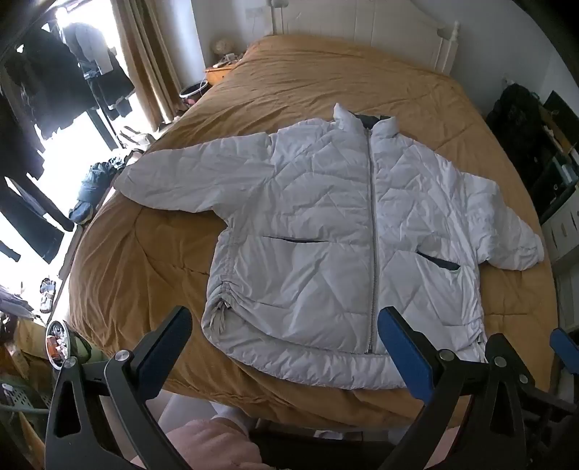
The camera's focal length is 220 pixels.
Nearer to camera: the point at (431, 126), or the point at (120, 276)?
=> the point at (120, 276)
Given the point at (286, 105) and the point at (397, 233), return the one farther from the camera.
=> the point at (286, 105)
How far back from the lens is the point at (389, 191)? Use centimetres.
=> 48.0 cm
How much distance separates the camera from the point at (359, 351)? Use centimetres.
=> 30.4 cm
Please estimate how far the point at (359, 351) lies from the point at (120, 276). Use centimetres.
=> 49.5 cm
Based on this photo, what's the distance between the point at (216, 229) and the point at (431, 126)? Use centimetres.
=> 84.4 cm
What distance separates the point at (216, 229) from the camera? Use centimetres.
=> 45.3 cm
